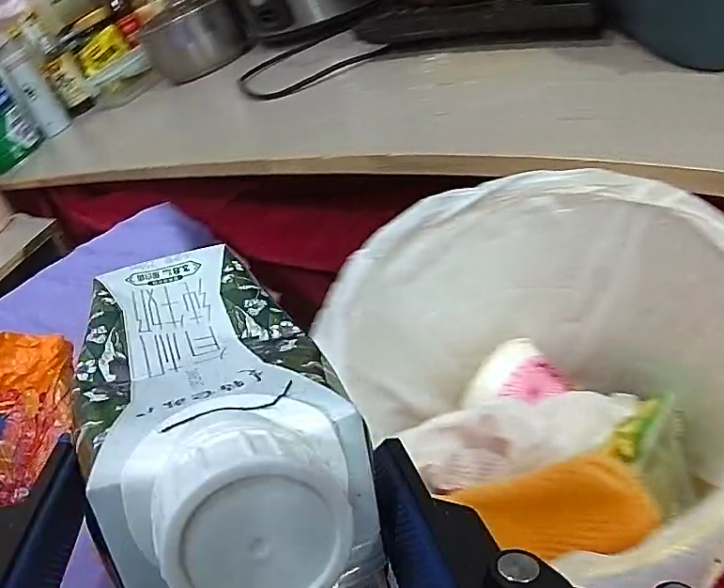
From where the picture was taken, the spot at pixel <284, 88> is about sixty-five centimetres away.
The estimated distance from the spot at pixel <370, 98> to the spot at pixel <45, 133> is seventy-nine centimetres.
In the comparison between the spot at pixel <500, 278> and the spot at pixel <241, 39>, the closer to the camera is the spot at pixel <500, 278>.
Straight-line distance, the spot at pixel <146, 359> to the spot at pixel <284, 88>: fifty-nine centimetres.
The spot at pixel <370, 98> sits fifty-four centimetres from the camera.
